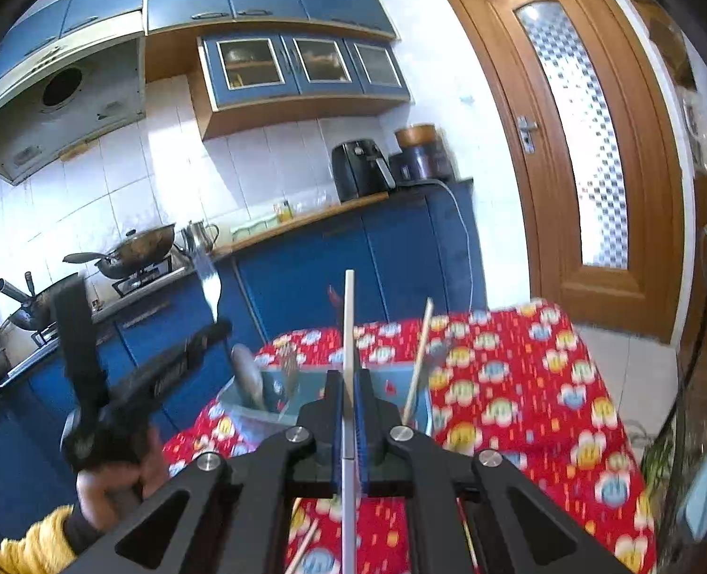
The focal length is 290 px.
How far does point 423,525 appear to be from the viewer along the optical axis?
44 mm

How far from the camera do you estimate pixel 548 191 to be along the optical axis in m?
1.070

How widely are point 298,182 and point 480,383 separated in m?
1.316

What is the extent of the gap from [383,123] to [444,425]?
1.819 m

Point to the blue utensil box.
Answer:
(250,409)

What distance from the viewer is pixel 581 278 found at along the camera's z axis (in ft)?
3.570

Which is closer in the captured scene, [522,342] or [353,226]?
[522,342]

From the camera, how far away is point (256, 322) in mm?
804

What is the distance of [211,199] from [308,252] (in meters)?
0.619

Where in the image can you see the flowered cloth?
[524, 393]

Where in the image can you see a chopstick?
(348, 327)

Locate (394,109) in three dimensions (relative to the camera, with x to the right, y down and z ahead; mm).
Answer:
(253, -1093, 1524)

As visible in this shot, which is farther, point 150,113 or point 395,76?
point 395,76

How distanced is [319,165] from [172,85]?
2.982 feet

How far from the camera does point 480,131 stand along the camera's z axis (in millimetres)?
1207

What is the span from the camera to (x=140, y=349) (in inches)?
23.67

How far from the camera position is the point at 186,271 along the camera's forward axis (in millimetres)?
672

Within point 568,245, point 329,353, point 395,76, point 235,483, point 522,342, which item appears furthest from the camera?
point 395,76

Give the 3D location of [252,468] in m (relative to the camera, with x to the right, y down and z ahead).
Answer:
(-0.026, 0.046, 0.060)

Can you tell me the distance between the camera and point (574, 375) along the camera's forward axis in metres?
0.256
